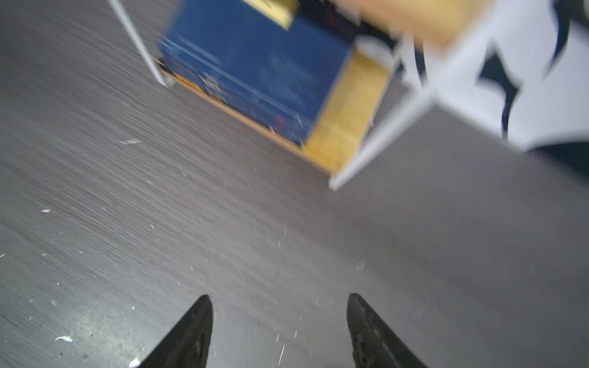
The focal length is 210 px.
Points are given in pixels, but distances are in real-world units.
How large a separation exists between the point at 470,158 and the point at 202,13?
438mm

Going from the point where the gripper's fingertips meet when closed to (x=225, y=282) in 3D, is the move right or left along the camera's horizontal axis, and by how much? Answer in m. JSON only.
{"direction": "left", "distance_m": 0.065}

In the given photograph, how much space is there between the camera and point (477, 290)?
0.281 meters

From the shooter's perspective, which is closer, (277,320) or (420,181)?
(277,320)

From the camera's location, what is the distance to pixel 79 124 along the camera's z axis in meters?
0.275

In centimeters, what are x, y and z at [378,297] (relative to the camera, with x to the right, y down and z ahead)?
(12.2, 13.1, 25.9)

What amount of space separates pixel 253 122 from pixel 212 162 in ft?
0.254

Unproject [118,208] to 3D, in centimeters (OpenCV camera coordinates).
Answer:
(-20.0, 2.5, 25.4)

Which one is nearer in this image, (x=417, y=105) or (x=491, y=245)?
(x=417, y=105)

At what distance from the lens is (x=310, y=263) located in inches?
10.22

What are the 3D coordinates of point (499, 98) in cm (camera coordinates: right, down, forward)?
(37.4, -14.0, 35.3)

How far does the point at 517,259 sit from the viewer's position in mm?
302

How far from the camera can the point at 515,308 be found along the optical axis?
0.922 feet

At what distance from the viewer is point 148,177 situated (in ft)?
0.879

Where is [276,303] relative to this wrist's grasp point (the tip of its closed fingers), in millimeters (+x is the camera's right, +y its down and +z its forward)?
(-4, 79, 150)

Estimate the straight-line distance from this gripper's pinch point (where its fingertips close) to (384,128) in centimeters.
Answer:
14.0

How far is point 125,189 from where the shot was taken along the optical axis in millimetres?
260

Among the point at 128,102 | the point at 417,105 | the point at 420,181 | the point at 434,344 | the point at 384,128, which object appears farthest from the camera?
the point at 420,181

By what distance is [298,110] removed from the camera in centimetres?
22.2

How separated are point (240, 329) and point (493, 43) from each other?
50.7 centimetres

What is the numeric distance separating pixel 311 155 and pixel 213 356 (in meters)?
0.215

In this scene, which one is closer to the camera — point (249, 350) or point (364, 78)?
point (249, 350)

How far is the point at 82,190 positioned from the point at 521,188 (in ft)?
2.118

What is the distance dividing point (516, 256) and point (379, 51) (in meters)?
0.377

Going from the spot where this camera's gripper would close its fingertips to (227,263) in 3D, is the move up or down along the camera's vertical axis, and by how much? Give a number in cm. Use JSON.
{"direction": "down", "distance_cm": 3.7}

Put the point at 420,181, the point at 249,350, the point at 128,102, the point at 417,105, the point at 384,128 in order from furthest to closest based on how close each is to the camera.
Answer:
the point at 420,181 → the point at 128,102 → the point at 249,350 → the point at 384,128 → the point at 417,105

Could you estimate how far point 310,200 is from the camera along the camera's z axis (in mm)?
283
